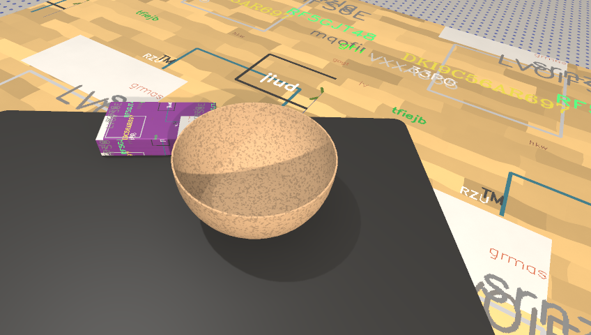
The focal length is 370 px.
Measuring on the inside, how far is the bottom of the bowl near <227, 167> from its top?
about 2 in
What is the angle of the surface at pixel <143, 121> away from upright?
about 90 deg
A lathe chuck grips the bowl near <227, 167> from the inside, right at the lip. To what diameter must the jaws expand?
about 4 in
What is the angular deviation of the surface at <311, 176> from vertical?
about 37 deg
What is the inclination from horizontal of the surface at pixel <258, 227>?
about 84 deg
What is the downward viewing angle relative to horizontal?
about 46 deg
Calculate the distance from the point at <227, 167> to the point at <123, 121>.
about 4 in
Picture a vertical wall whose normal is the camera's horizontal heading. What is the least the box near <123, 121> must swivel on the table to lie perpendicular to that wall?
about 80 deg
